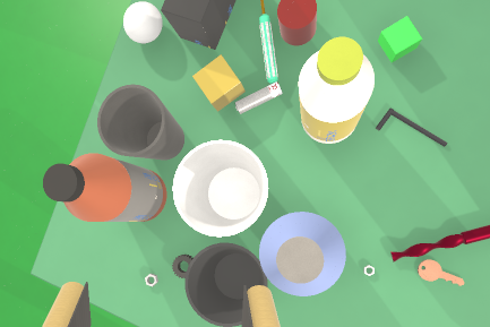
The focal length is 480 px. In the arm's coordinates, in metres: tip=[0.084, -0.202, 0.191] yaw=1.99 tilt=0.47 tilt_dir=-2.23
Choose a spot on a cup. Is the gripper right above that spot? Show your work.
Cup: pixel (222, 282)
Where the gripper would land: (253, 254)
Gap right in the image ~ -0.043 m
Gap up in the image ~ -0.037 m
Image right, in the arm's axes = (cos(yaw), sin(yaw)) = (cos(1.99), sin(1.99)) = (-0.407, 0.913)
Image up, in the arm's axes = (-sin(yaw), cos(yaw)) = (-0.913, -0.407)
Move = gap right * image right + gap up * image up = -0.043 * (-0.407, 0.913) + (-0.037) * (-0.913, -0.407) = (0.051, -0.024) m
New position = tip + move = (0.084, -0.202) + (0.051, -0.024) = (0.135, -0.226) m
Length of the move = sqrt(0.051**2 + (-0.024)**2) = 0.056 m
Lined up (within 0.02 m)? 0.056 >= 0.02, so no
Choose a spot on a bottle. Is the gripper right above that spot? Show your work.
Bottle: pixel (302, 254)
Where the gripper would land: (253, 254)
Gap right in the image ~ 0.046 m
Gap up in the image ~ 0.010 m
Image right, in the arm's axes = (cos(yaw), sin(yaw)) = (cos(1.99), sin(1.99)) = (-0.407, 0.913)
Image up, in the arm's axes = (-sin(yaw), cos(yaw)) = (-0.913, -0.407)
Move = gap right * image right + gap up * image up = 0.046 * (-0.407, 0.913) + 0.010 * (-0.913, -0.407) = (-0.028, 0.038) m
New position = tip + move = (0.084, -0.202) + (-0.028, 0.038) = (0.056, -0.164) m
Length of the move = sqrt((-0.028)**2 + 0.038**2) = 0.047 m
Lined up (within 0.02 m)? 0.047 >= 0.02, so no
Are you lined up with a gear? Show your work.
Gear: pixel (178, 263)
Where the gripper would land: (253, 254)
Gap right in the image ~ -0.091 m
Gap up in the image ~ -0.017 m
Image right, in the arm's axes = (cos(yaw), sin(yaw)) = (cos(1.99), sin(1.99)) = (-0.407, 0.913)
Image up, in the arm's axes = (-sin(yaw), cos(yaw)) = (-0.913, -0.407)
Move = gap right * image right + gap up * image up = -0.091 * (-0.407, 0.913) + (-0.017) * (-0.913, -0.407) = (0.053, -0.076) m
New position = tip + move = (0.084, -0.202) + (0.053, -0.076) = (0.137, -0.278) m
Length of the move = sqrt(0.053**2 + (-0.076)**2) = 0.093 m
Lined up (within 0.02 m)? 0.093 >= 0.02, so no
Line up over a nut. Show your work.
Nut: pixel (148, 282)
Where the gripper would land: (253, 254)
Gap right in the image ~ -0.128 m
Gap up in the image ~ -0.042 m
Image right, in the arm's axes = (cos(yaw), sin(yaw)) = (cos(1.99), sin(1.99)) = (-0.407, 0.913)
Image up, in the arm's axes = (-sin(yaw), cos(yaw)) = (-0.913, -0.407)
Move = gap right * image right + gap up * image up = -0.128 * (-0.407, 0.913) + (-0.042) * (-0.913, -0.407) = (0.090, -0.100) m
New position = tip + move = (0.084, -0.202) + (0.090, -0.100) = (0.174, -0.302) m
Length of the move = sqrt(0.090**2 + (-0.100)**2) = 0.135 m
Lined up to begin with (within 0.02 m)? 0.135 >= 0.02, so no
